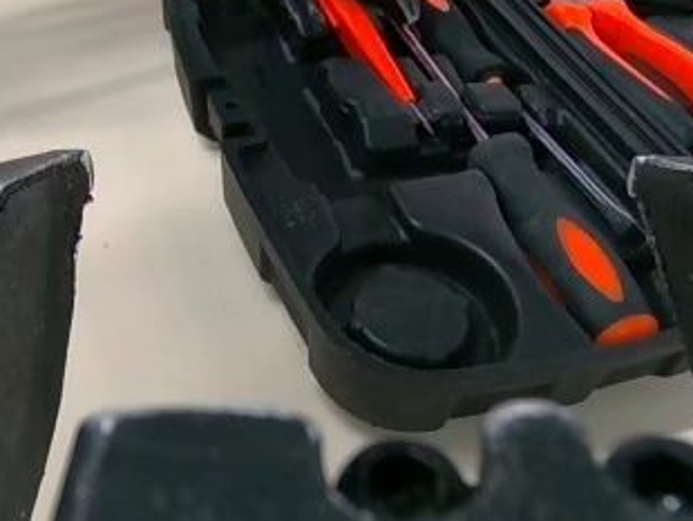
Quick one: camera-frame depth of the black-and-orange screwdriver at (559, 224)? Around 28.0 cm.
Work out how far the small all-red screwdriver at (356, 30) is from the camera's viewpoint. Around 34.4 cm.
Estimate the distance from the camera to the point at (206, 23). Around 35.5 cm.
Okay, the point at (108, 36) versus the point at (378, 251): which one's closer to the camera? The point at (378, 251).
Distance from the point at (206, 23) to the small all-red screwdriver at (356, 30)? Around 6.3 cm.
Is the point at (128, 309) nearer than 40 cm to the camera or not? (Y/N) Y.
